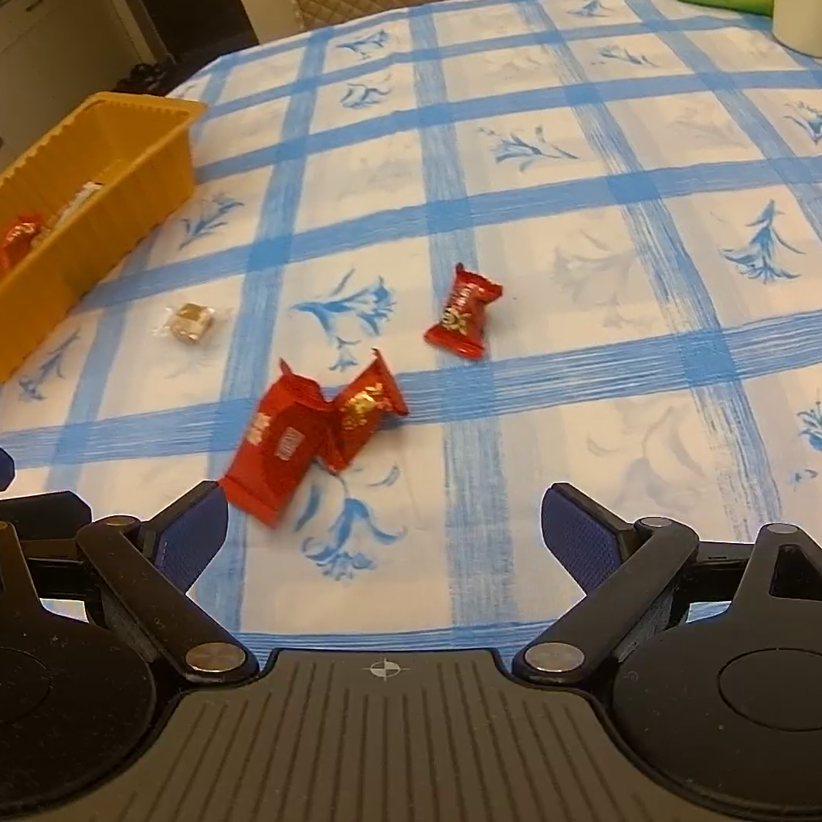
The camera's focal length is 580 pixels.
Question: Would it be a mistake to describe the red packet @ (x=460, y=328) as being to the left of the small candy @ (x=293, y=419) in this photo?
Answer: yes

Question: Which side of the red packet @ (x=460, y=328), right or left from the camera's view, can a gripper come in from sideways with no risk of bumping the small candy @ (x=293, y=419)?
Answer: right

